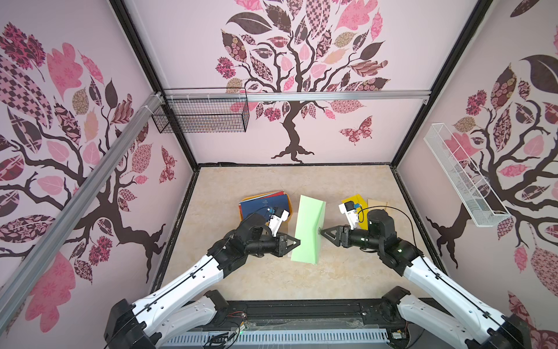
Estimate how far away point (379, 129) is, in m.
1.111
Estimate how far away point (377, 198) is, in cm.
108.5
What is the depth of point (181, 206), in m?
1.117
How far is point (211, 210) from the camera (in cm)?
105.0
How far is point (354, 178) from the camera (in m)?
1.183
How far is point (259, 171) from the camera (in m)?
1.218
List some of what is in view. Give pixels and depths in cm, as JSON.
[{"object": "black wire basket", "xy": [169, 117], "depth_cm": 100.0}, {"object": "white wire shelf", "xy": [455, 167], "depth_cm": 84.0}, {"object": "white cable duct", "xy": [340, 336], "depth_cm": 71.5}]
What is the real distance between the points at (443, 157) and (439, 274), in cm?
59.0
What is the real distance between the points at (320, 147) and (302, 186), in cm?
25.9
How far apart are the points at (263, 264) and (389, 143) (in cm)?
92.8
